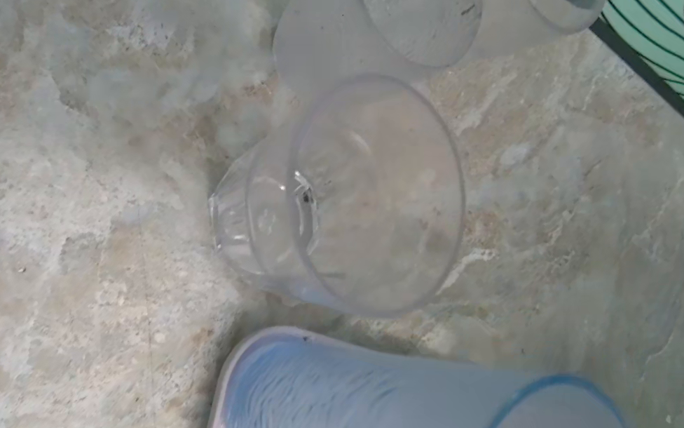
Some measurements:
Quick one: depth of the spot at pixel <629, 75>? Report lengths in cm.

49.3

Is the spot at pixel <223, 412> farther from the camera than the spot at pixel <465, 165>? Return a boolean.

False

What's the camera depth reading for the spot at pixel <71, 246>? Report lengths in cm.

19.0

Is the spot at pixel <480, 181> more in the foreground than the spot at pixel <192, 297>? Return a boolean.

False

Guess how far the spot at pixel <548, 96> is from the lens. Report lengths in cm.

42.2

